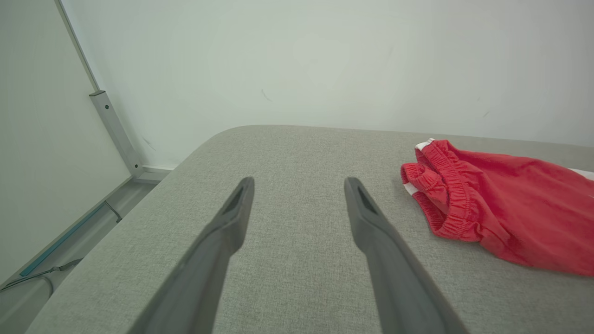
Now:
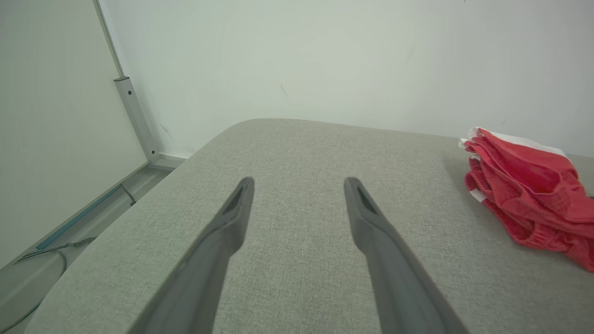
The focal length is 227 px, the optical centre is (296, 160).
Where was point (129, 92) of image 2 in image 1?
[106, 106]
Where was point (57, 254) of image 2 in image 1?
[43, 279]
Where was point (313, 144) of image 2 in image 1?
[297, 151]
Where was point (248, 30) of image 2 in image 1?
[224, 36]
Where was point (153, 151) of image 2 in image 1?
[136, 165]
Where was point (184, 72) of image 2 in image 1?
[162, 82]
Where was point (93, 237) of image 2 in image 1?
[79, 259]
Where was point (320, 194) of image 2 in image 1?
[304, 205]
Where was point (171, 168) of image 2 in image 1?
[156, 181]
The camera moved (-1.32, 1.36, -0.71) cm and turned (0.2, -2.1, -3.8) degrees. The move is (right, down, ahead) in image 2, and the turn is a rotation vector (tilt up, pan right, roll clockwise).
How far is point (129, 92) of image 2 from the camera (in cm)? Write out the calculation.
In image 1: (106, 106)
Lens distortion: too large to triangulate
Depth ≈ 64.3 cm
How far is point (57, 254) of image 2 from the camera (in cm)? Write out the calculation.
In image 1: (43, 279)
Lens distortion: too large to triangulate
Depth ≈ 54.5 cm
